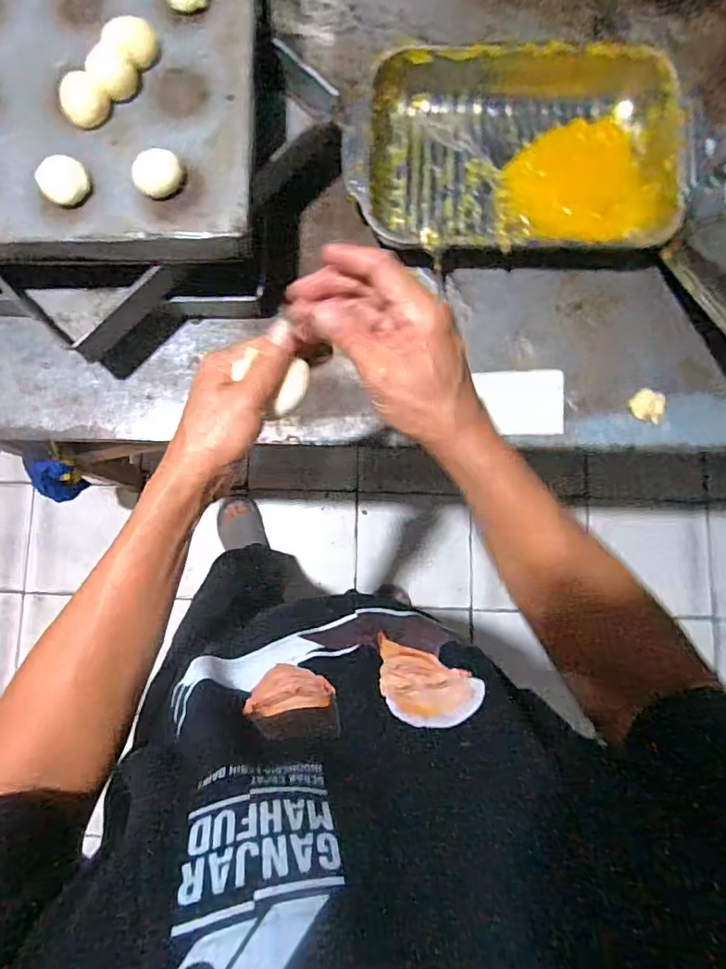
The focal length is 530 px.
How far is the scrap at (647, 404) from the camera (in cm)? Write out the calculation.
Opposite edges: (627, 406), (666, 406)
True span ≈ 4.9 cm
Span in pixels = 666 − 627 = 39 px
Depth = focal length × true span / span in pixels = 530 × 4.9 / 39 = 66.6 cm
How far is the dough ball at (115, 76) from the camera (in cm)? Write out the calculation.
Opposite edges: (91, 49), (135, 96)
True span ≈ 7.7 cm
Span in pixels = √((135 − 91)² + (96 − 49)²) = 64 px
Depth = focal length × true span / span in pixels = 530 × 7.7 / 64 = 63.8 cm
